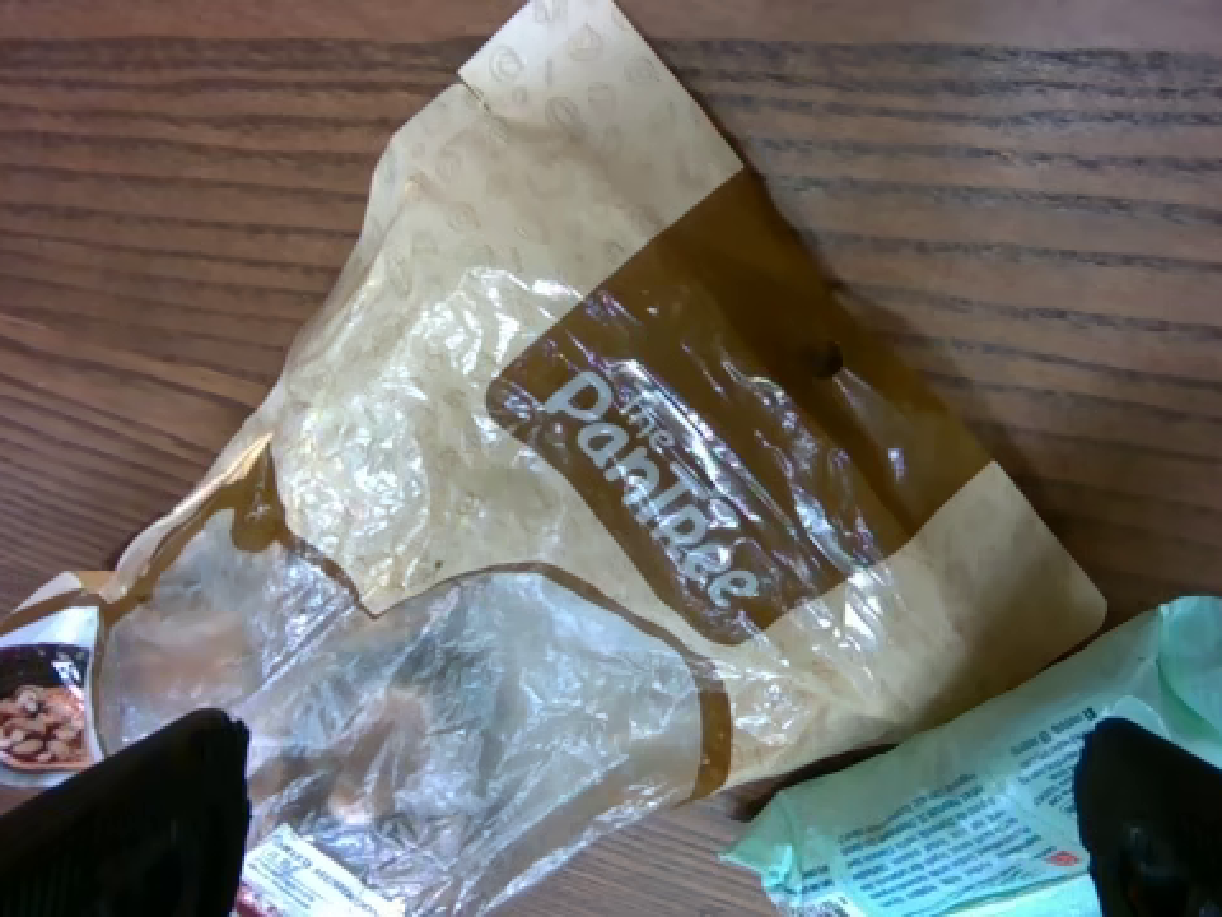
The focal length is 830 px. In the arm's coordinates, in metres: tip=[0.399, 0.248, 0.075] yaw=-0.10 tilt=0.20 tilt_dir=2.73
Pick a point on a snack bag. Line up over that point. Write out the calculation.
Snack bag: pixel (596, 556)
Spot straight below the gripper: (746, 529)
Error right in the picture ~ -0.028 m
Error up in the picture ~ -0.009 m
Picture right, in the arm's axes = (cos(yaw), sin(yaw)) = (cos(-0.10), sin(-0.10)) = (0.995, -0.100)
Picture up, in the arm's axes = (-sin(yaw), cos(yaw)) = (0.100, 0.995)
Move = error right * picture right + error up * picture up = -0.028 * (0.995, -0.100) + (-0.009) * (0.100, 0.995) = (-0.029, -0.006) m
Goal = tip + move = (0.399, 0.248) + (-0.029, -0.006) = (0.370, 0.242) m
Length of the move = sqrt((-0.029)**2 + (-0.006)**2) = 0.030 m
Lined up already (within 0.02 m)? 0.030 >= 0.02, so no
